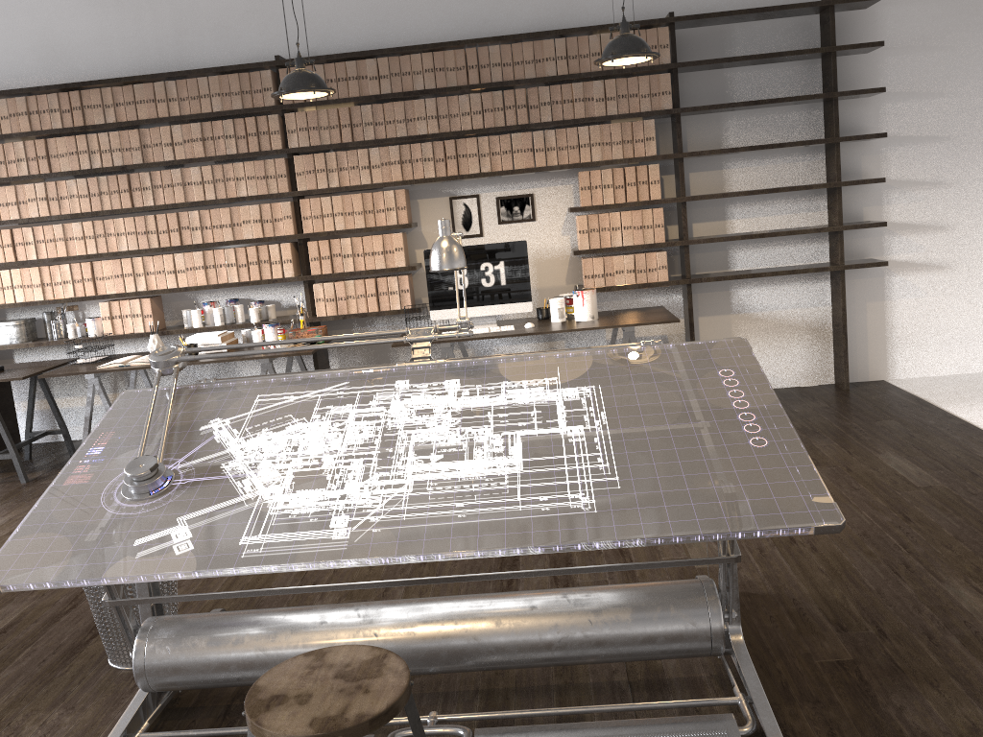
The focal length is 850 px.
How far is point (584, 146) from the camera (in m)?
5.391
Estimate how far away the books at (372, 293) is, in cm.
562.7
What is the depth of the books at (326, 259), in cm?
560.6
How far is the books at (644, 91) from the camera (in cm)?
536.2
